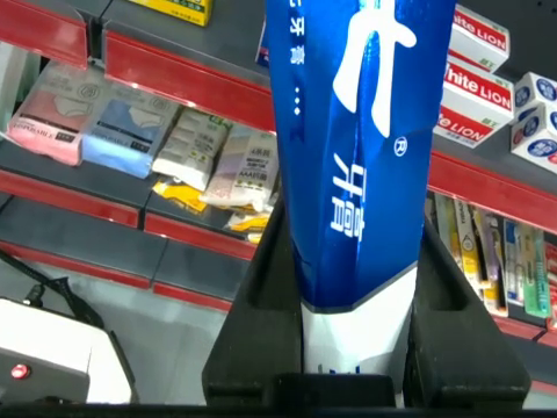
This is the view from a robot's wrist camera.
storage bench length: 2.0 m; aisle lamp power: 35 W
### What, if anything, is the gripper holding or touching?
It is holding a blue and white package with large white Chinese characters on it.

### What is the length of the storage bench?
2.0 m

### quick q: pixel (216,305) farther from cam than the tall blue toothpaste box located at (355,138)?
Yes.

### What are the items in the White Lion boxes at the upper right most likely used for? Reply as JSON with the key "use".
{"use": "cleaning teeth"}

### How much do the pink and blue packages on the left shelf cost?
I can't tell their price from this photo.

